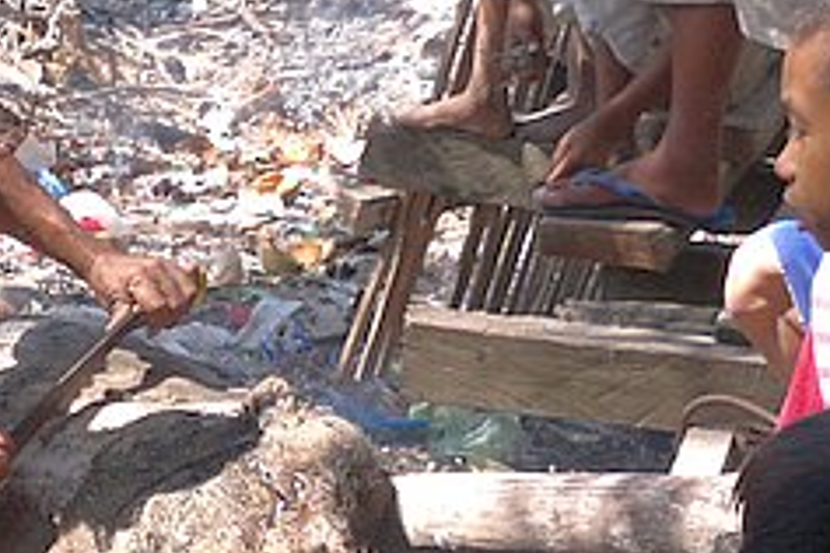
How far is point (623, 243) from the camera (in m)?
4.910
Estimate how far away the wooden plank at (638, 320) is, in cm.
493.0
